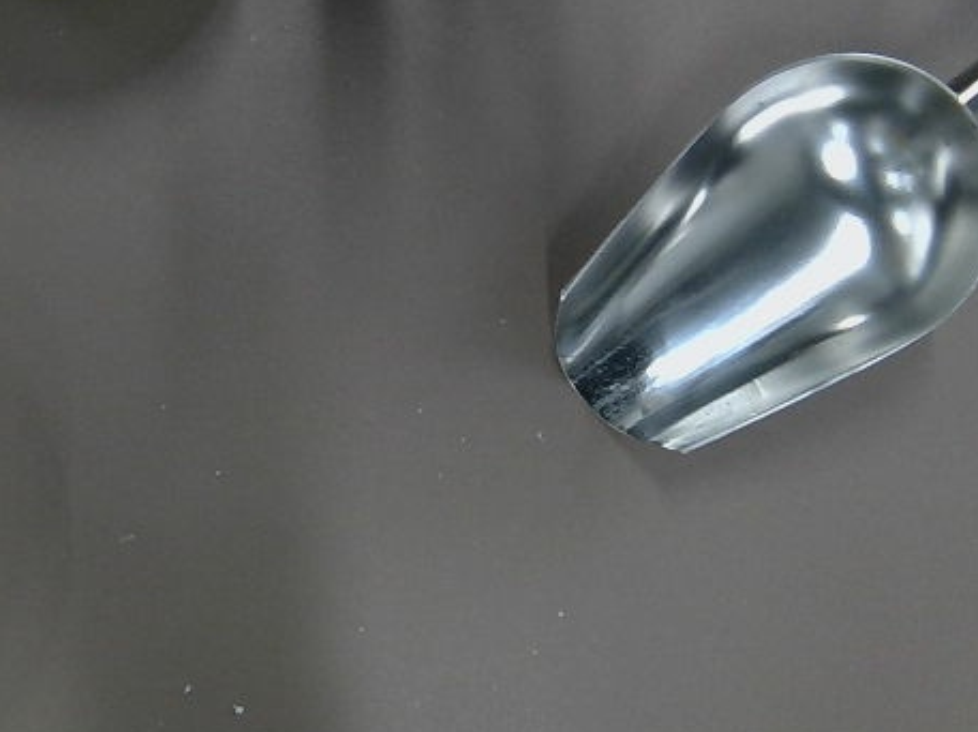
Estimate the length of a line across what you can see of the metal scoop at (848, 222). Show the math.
Actual size ≈ 10.0 cm
Opposite edges: (775, 74), (910, 346)
Apparent size = sqrt((910 - 775)^2 + (346 - 74)^2) = 304 px
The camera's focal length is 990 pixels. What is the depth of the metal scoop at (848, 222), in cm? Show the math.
Distance from the camera = focal length * actual size / apparent size = 990 * 10.0 / 304 = 32.6 cm
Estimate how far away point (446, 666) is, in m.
0.349
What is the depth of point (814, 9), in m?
0.360
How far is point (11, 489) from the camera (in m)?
0.352
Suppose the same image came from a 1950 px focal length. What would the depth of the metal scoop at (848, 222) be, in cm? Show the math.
Distance from the camera = focal length * actual size / apparent size = 1950 * 10.0 / 304 = 64.1 cm
